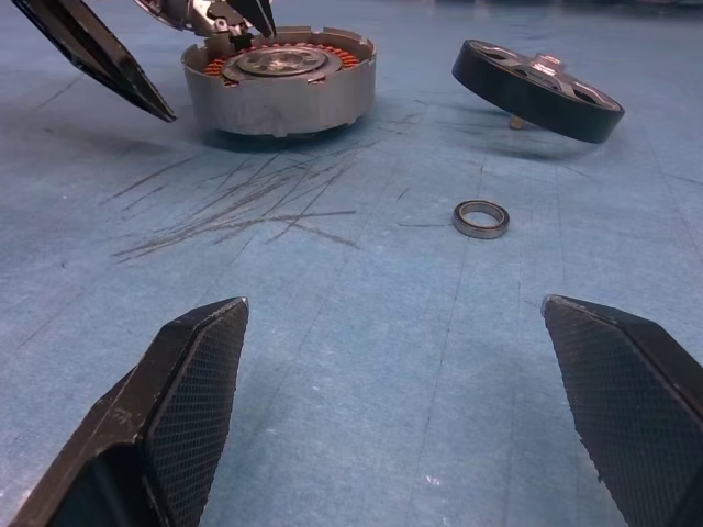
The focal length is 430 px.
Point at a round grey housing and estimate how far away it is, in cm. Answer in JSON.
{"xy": [321, 99], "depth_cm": 19.3}
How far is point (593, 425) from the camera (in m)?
0.081
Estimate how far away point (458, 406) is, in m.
0.108
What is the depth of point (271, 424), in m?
0.105
